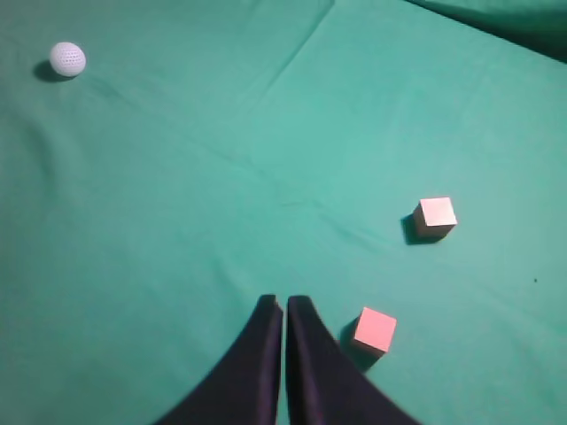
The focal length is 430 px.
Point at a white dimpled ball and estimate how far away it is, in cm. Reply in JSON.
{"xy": [67, 59], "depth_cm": 52.5}
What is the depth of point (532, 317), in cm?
42.5
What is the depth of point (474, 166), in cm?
51.1
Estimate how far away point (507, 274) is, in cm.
44.6
